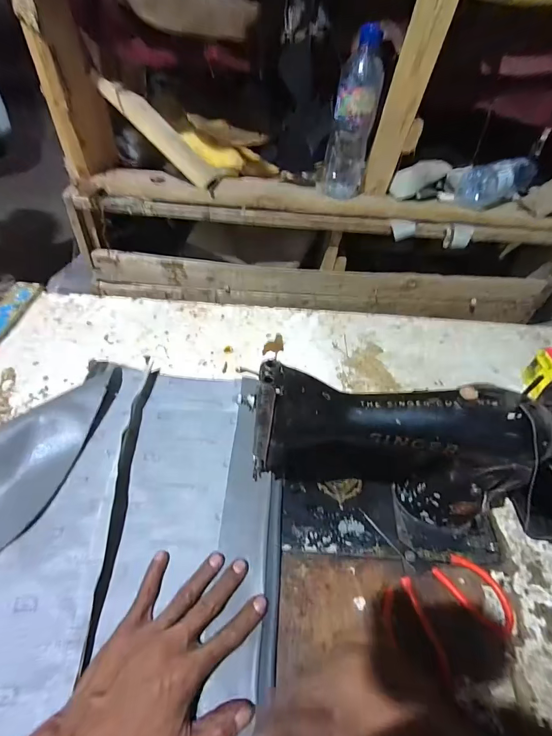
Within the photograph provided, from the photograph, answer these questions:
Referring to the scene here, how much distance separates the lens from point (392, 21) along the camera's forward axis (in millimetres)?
512

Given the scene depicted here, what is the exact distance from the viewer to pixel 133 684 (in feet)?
0.941

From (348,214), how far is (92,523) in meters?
0.617

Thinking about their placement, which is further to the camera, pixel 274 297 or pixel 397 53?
pixel 274 297

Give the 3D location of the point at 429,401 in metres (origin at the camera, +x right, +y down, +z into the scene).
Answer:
(0.143, 0.031, 0.333)

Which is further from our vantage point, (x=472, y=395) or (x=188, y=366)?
(x=188, y=366)

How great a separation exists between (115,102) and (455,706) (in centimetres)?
86.2

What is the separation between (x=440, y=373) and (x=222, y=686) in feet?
1.650

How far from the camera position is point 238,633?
33.5 centimetres

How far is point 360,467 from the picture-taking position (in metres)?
0.466

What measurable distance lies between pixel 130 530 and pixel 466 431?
36.5 centimetres

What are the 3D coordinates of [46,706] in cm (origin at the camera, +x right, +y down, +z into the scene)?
(-18.8, 27.7, 29.4)

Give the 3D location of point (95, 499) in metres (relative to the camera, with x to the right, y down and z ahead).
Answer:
(-0.201, 0.146, 0.400)

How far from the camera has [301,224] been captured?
0.666m

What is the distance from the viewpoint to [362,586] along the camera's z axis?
15.13 inches

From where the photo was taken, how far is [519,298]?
806 mm

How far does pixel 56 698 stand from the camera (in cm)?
29.6

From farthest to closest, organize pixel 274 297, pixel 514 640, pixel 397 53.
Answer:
pixel 274 297
pixel 397 53
pixel 514 640

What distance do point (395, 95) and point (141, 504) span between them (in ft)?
2.245

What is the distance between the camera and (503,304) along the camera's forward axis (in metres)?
0.827

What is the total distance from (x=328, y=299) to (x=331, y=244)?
118 millimetres

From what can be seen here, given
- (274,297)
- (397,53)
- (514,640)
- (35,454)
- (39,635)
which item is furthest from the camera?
(274,297)

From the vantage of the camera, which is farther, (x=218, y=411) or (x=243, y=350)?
(x=243, y=350)
